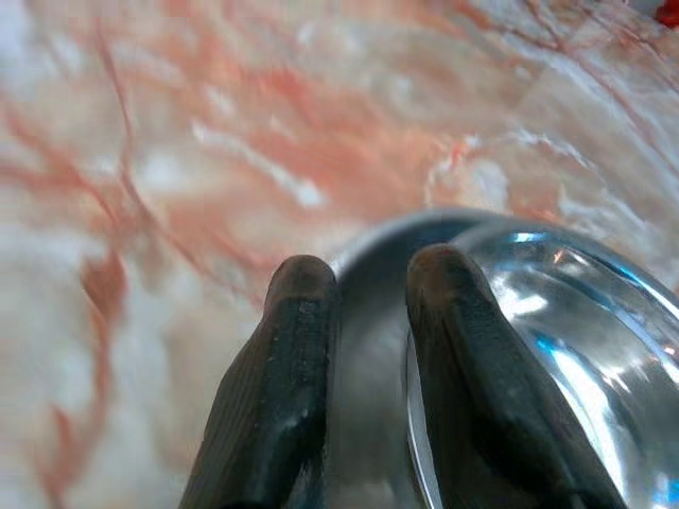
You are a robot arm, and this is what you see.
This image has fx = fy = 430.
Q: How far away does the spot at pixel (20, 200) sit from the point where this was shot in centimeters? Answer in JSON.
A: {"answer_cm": 16.1}
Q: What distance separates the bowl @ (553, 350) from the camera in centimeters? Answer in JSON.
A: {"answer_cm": 17.8}
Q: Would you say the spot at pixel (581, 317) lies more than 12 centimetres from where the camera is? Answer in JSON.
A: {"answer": true}
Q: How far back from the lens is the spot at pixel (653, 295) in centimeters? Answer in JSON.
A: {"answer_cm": 16.7}
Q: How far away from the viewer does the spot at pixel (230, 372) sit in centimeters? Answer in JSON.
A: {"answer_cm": 6.7}
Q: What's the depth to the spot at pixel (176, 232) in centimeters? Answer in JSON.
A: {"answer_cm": 17.5}
